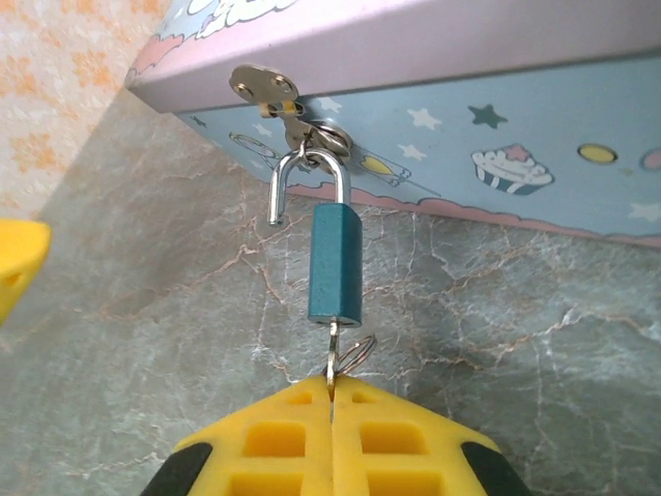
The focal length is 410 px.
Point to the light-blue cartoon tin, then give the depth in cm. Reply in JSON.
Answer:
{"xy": [496, 145], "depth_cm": 7.9}

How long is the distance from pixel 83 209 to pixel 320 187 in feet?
1.060

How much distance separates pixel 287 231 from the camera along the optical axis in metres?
0.173

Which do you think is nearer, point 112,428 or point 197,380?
point 197,380

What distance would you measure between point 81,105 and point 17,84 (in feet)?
0.234

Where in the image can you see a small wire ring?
(356,355)

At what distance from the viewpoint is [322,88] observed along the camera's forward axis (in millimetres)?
87

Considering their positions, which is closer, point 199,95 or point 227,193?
point 199,95

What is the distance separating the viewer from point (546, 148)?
0.074 m

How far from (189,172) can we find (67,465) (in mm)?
174

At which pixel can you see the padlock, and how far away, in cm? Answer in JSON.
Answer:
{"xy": [336, 265], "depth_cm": 8.6}

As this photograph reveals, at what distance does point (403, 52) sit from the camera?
6.6 centimetres

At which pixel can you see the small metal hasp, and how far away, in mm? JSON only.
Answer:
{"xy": [270, 91], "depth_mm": 97}

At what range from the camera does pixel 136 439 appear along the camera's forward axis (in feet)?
0.563

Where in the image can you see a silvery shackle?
[299,171]

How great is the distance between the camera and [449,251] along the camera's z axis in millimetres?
121

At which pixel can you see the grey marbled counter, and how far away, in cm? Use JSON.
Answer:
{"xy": [134, 342], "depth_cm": 21.0}

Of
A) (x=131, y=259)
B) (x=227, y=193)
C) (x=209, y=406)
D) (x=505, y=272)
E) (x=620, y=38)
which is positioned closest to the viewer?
(x=620, y=38)

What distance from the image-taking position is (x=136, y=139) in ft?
1.258

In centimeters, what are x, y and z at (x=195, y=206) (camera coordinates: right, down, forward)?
(-7.9, -2.4, 23.8)

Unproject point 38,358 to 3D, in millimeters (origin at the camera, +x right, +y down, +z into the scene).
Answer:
(-203, 77, 281)

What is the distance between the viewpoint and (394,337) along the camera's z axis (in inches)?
4.67

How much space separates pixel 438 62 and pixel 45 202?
0.625 metres
